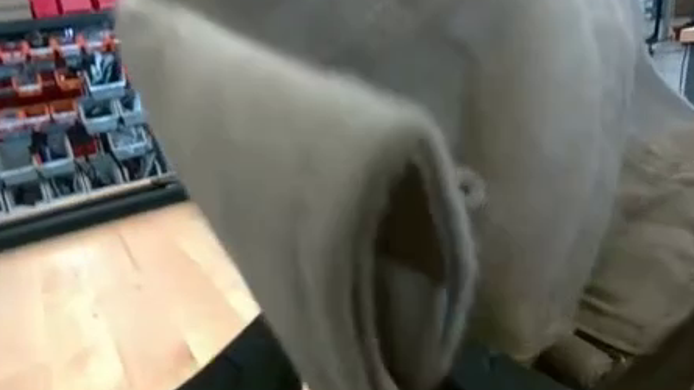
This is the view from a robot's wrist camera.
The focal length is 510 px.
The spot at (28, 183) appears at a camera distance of 215 cm.
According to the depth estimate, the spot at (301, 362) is 7 cm from the camera.
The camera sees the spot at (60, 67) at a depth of 212 cm.
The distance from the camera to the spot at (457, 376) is 7 cm.
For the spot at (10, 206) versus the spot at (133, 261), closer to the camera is the spot at (133, 261).
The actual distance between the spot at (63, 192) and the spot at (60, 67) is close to 56 cm.
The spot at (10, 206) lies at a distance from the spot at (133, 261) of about 208 cm.
